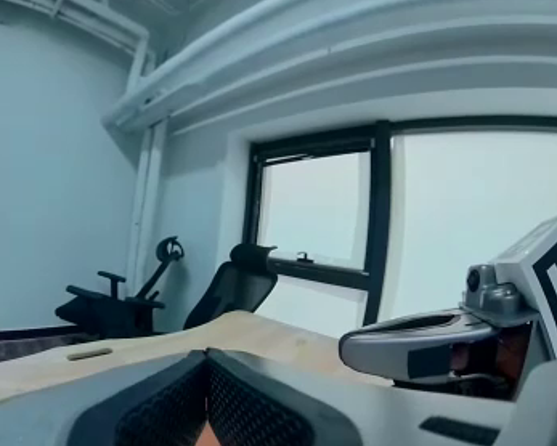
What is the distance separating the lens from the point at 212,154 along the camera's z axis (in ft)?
5.54

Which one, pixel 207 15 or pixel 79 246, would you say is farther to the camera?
pixel 207 15

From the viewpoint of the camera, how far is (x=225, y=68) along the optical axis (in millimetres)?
1242

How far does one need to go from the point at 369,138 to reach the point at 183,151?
1.37 metres

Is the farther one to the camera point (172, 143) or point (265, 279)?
point (172, 143)

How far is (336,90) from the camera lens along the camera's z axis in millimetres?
1315

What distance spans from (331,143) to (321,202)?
1.241 ft

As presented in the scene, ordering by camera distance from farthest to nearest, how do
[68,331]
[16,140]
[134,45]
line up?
[134,45] > [68,331] > [16,140]

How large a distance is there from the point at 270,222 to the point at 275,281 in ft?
2.13

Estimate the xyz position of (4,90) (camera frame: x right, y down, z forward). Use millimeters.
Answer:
(-1892, -1060, 905)

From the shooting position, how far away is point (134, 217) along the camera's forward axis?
5.696 feet

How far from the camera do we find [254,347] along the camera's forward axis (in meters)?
0.69

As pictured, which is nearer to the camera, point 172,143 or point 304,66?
point 304,66

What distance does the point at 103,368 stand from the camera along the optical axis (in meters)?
0.38

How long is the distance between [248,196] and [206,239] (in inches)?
17.70

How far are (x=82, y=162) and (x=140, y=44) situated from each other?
115.0 cm

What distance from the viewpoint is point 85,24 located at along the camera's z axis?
1.23 m

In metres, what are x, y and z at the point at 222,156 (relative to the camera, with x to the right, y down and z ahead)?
(-0.375, -0.472, 1.645)

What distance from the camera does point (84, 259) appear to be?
1.57 metres

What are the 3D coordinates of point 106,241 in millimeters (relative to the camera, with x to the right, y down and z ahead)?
(-1477, 160, 1750)

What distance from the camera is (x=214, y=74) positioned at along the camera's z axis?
1290mm

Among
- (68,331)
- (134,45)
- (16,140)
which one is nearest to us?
(16,140)

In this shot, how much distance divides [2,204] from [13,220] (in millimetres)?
149
